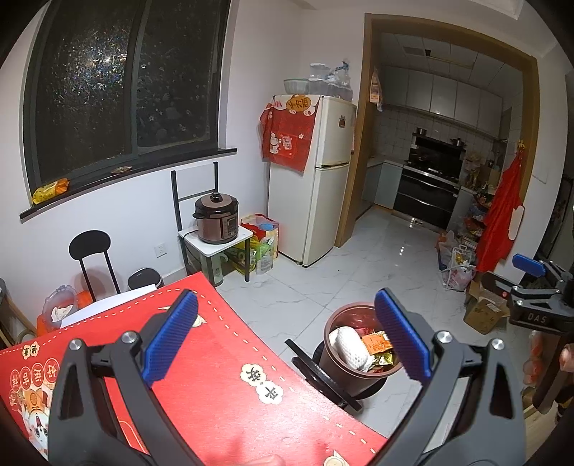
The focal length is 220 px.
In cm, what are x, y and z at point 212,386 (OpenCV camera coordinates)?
(-15.3, 32.3, 35.0)

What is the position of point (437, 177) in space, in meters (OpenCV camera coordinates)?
(2.078, -0.730, 2.466)

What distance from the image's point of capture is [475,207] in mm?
1832

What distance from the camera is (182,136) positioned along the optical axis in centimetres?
134.6

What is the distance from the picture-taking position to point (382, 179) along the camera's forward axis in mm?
2995

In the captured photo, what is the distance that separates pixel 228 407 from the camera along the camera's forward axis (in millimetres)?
316

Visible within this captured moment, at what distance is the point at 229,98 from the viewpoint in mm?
1341

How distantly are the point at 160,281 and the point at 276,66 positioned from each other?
6.147 feet

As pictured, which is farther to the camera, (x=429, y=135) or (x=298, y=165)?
(x=429, y=135)

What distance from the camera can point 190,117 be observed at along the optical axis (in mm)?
1327

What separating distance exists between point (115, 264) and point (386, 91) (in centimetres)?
388.2

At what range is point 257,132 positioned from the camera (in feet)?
5.497

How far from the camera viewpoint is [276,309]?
4.815 feet

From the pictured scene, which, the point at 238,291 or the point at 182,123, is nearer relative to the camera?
the point at 182,123

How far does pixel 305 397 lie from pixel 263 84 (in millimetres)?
1915

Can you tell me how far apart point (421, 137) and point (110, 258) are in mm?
3924

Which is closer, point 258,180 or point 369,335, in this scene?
point 369,335

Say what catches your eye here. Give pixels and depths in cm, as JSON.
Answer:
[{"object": "red tablecloth", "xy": [222, 376], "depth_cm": 37.6}]
